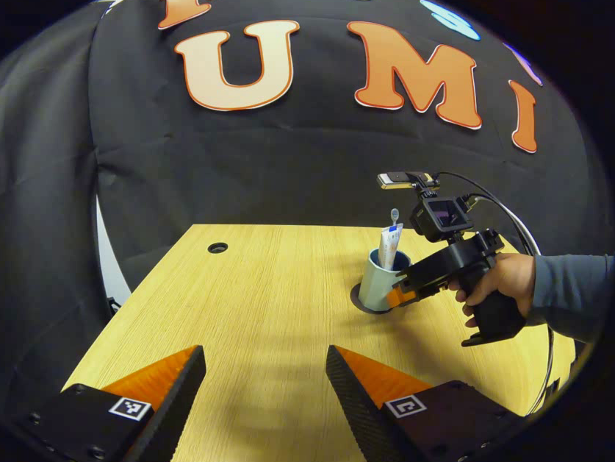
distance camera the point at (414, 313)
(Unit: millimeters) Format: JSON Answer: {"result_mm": 427}
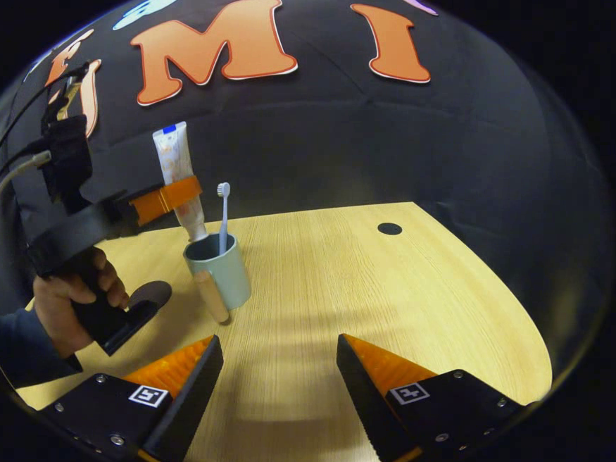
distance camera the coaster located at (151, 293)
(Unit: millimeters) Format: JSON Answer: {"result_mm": 327}
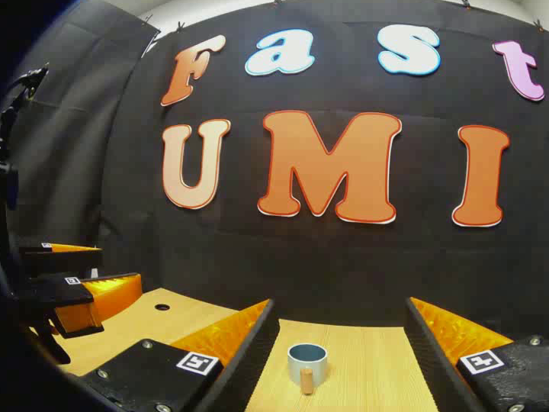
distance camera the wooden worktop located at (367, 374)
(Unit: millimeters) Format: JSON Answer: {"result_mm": 359}
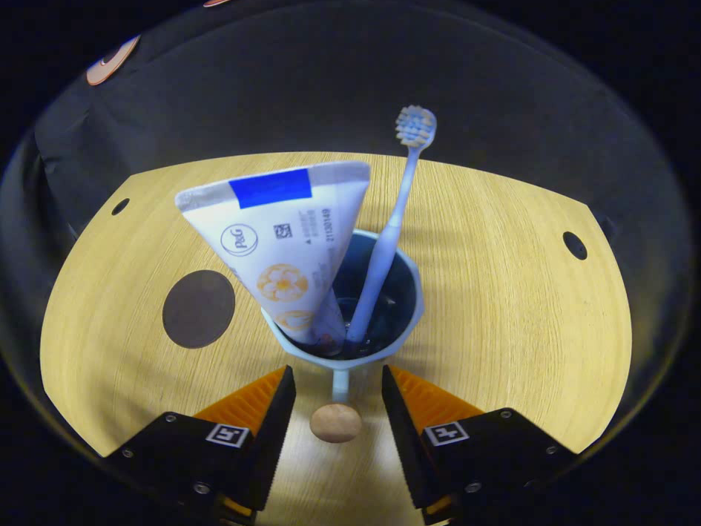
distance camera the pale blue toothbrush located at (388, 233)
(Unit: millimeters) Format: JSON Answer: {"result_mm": 114}
